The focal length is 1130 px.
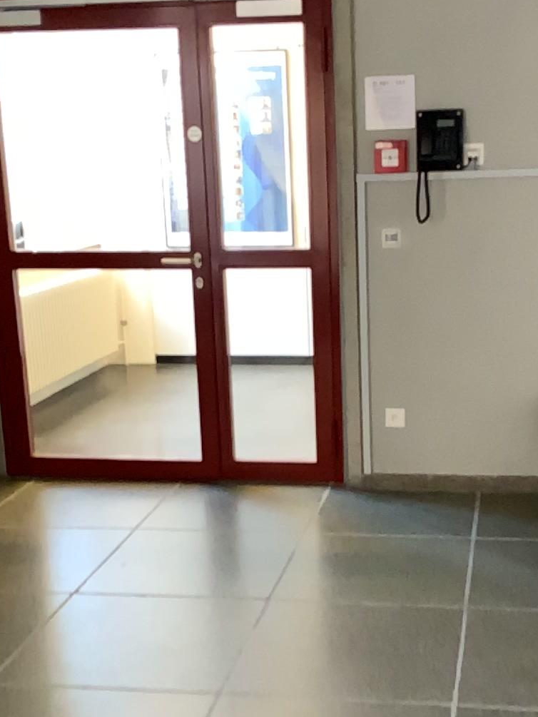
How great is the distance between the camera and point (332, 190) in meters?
4.91

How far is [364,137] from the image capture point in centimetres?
486

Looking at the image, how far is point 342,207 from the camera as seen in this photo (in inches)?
193

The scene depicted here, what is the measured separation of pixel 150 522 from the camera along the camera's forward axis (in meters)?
4.75

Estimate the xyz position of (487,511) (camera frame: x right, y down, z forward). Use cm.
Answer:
(93, 65, 472)

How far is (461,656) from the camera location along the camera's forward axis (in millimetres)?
3423

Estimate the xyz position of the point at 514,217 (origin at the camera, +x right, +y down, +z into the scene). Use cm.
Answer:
(105, -60, 479)

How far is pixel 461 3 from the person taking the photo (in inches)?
184

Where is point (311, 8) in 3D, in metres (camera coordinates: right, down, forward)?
(0.18, -1.47, 4.81)

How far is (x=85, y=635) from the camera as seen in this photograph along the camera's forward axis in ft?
12.2

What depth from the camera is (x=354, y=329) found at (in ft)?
16.3

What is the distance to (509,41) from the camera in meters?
4.65
